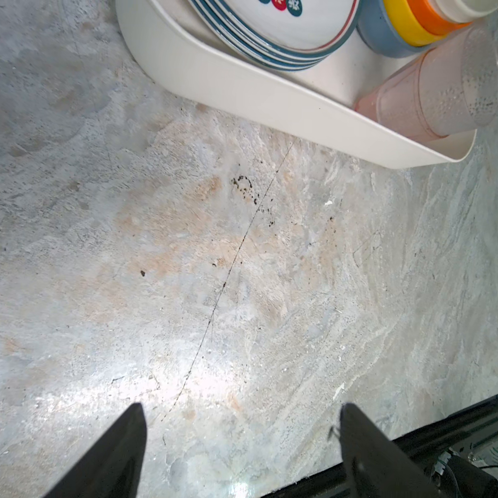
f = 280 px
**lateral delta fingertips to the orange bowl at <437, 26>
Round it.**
19 centimetres right

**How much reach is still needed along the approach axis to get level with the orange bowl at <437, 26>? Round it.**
26 centimetres

